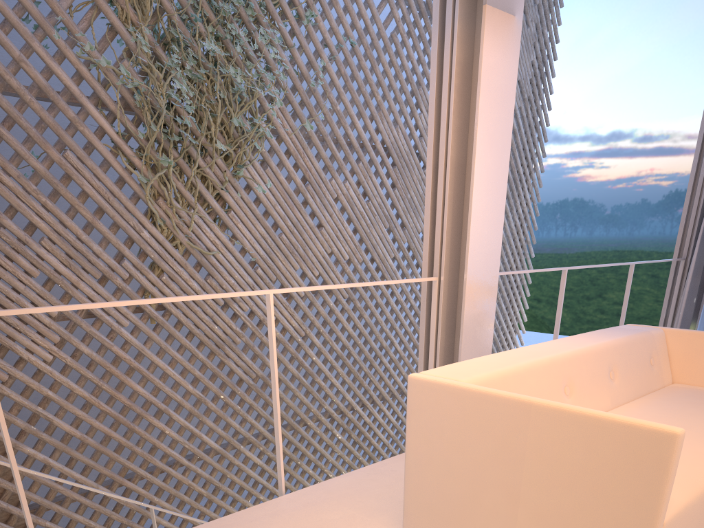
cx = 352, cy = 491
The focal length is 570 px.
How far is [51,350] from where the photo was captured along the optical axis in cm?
225

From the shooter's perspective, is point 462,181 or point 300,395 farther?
point 300,395

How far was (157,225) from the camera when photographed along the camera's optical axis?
8.03 ft

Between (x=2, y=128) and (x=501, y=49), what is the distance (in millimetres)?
1671

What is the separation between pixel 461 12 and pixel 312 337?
2.04 m

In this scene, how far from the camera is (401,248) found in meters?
3.71

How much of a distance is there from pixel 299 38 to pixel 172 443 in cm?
205

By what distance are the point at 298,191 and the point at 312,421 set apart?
129 centimetres

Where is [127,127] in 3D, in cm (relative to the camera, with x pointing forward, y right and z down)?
(224, -89, -144)

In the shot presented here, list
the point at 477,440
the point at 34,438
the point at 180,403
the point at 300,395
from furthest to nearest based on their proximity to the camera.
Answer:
the point at 34,438 → the point at 300,395 → the point at 180,403 → the point at 477,440

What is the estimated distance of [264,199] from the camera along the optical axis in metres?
2.80

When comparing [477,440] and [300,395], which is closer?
[477,440]

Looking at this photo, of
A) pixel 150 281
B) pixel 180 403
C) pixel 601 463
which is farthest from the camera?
pixel 180 403

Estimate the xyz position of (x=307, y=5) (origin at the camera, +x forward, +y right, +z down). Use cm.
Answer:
(273, -21, -234)

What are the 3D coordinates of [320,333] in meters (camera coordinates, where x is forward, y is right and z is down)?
(3.43, -0.19, -0.95)

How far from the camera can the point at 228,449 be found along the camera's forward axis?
313 centimetres

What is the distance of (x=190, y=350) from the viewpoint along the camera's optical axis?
2.72m

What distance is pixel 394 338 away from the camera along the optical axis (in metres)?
3.89

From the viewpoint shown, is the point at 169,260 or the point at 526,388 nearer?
the point at 526,388

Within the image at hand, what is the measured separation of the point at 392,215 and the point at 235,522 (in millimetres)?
2933

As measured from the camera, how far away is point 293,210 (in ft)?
9.71

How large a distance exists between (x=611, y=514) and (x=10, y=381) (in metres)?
2.25

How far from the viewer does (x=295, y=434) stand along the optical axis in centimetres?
350
